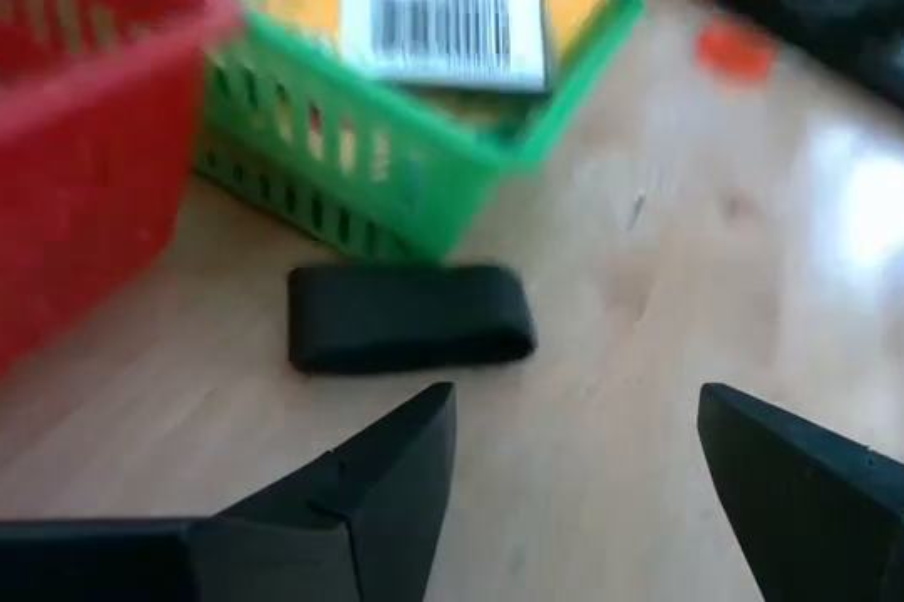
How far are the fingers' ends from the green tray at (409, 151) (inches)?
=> About 2.3 in from the green tray at (409, 151).
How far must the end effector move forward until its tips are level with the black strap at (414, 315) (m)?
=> Approximately 0.012 m.
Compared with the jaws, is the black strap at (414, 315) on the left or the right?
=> Left.
